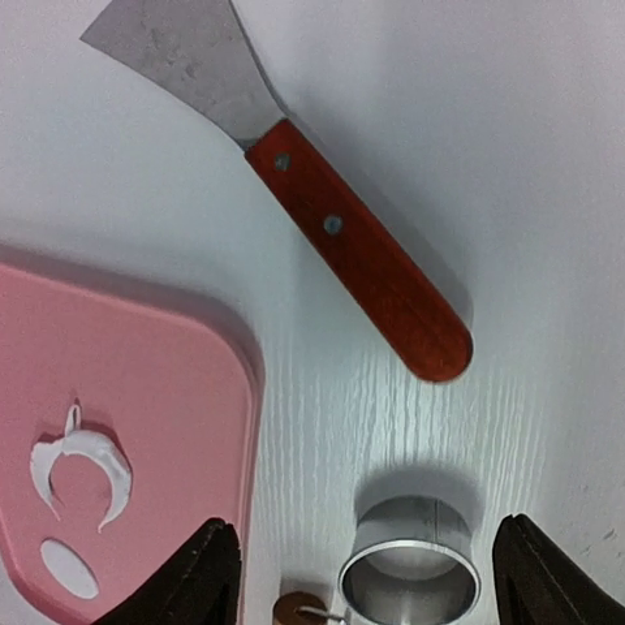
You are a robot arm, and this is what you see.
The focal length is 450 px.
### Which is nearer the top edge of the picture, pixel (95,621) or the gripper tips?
The gripper tips.

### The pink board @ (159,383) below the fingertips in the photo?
No.

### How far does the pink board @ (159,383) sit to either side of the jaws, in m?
0.101 m to the left.

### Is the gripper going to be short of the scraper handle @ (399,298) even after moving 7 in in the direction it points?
No.

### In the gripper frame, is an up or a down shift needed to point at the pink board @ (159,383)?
Down.

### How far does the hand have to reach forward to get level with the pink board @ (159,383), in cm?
9.7 cm.

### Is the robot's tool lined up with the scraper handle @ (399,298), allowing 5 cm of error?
Yes.

